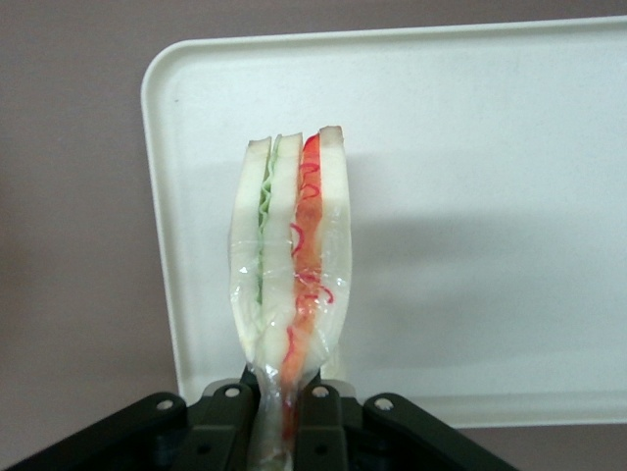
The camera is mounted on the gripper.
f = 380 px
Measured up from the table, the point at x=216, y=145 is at 0.00 m.
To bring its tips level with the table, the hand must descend 0.10 m.
